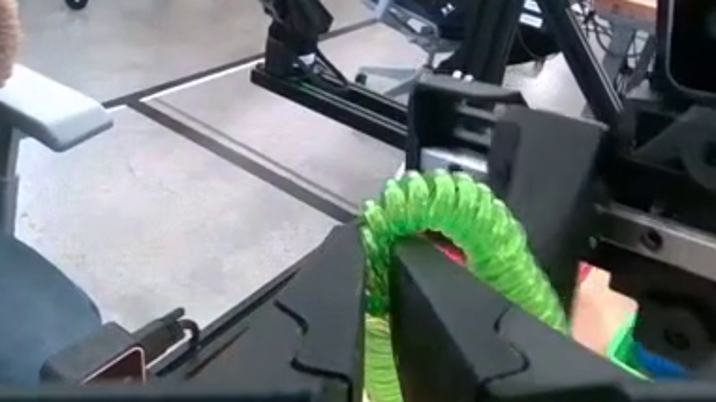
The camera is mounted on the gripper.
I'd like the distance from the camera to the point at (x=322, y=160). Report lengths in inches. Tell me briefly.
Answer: The point at (x=322, y=160) sits 88.7in from the camera.
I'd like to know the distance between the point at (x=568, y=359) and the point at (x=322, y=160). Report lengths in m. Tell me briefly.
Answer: As the crow flies, the point at (x=568, y=359) to the point at (x=322, y=160) is 2.200m.
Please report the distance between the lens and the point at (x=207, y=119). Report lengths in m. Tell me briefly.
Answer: The camera sees the point at (x=207, y=119) at a depth of 2.358m.
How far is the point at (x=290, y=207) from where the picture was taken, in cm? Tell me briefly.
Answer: Looking through the camera, the point at (x=290, y=207) is about 196.4cm away.
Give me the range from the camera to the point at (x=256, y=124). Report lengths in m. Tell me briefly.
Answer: The depth of the point at (x=256, y=124) is 2.385m.
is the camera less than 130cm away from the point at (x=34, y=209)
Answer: nope
